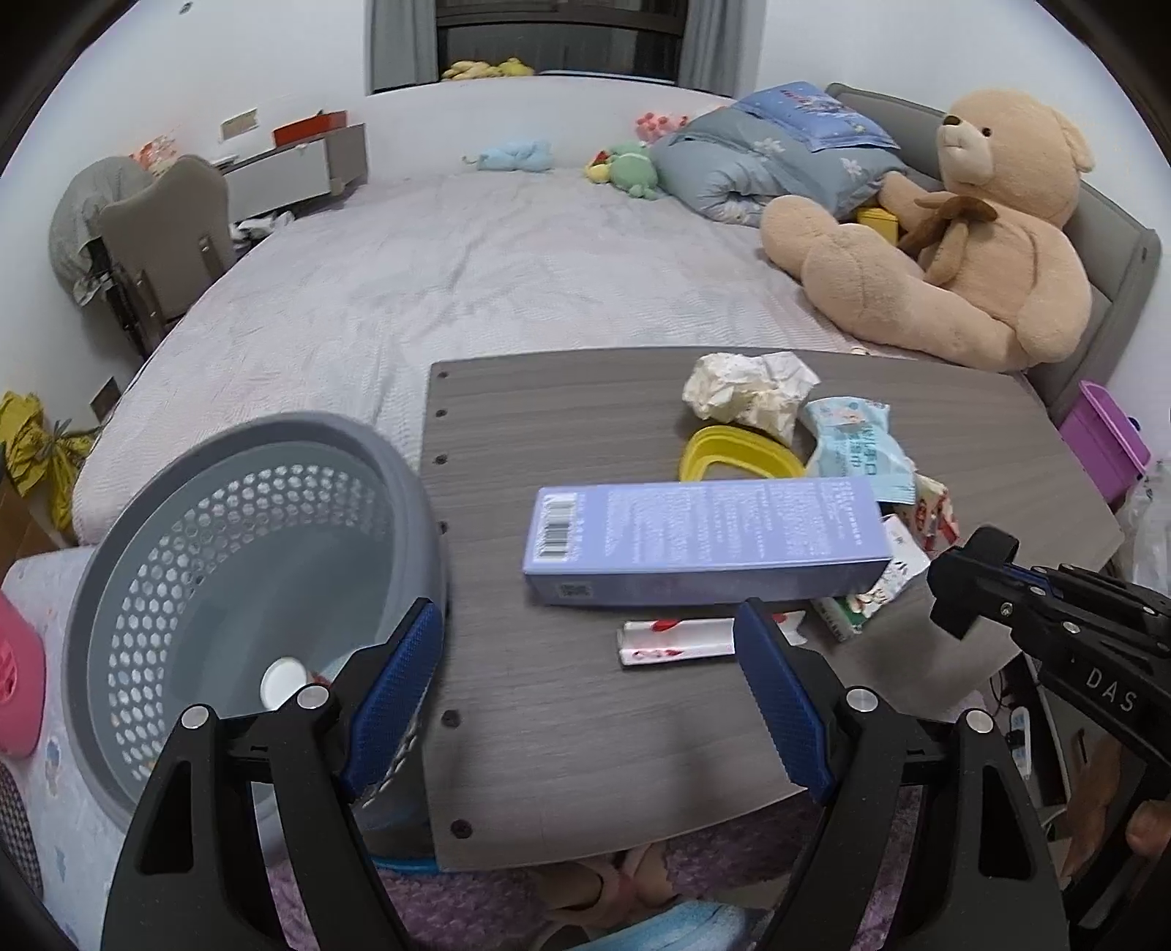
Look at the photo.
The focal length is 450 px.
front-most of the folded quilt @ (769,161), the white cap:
The white cap
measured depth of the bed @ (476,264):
26.1 inches
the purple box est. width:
2.1 inches
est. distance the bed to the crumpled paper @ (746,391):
23.2 inches
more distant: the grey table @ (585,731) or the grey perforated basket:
The grey perforated basket
